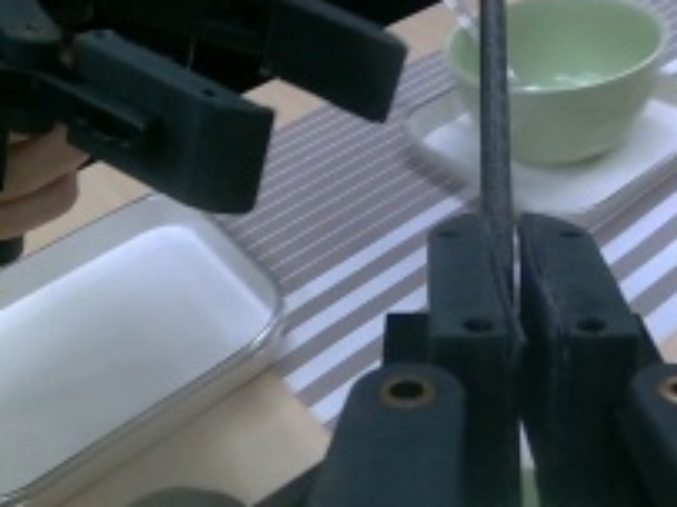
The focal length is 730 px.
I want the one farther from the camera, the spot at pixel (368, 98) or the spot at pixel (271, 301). Probably the spot at pixel (271, 301).
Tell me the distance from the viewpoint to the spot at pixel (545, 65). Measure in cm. 43.7 centimetres from the camera.
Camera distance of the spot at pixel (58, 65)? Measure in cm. About 14.9 centimetres from the camera.
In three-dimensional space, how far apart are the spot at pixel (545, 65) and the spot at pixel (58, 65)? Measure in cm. 35.1 centimetres or so.
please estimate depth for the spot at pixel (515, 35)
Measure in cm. The depth is 43.2 centimetres.
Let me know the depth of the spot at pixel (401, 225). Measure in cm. I'd say 39.6 centimetres.
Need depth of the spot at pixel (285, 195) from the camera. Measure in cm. I'd estimate 44.4 centimetres.
